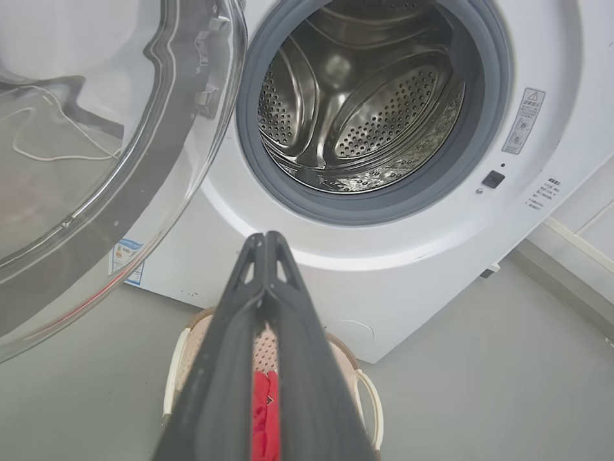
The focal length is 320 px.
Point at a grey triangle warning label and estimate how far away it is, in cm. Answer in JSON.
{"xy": [533, 95], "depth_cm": 37.4}
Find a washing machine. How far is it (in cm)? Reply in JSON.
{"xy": [489, 78], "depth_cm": 36.7}
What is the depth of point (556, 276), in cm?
143.1
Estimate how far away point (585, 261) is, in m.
1.370
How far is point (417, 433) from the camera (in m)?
0.640
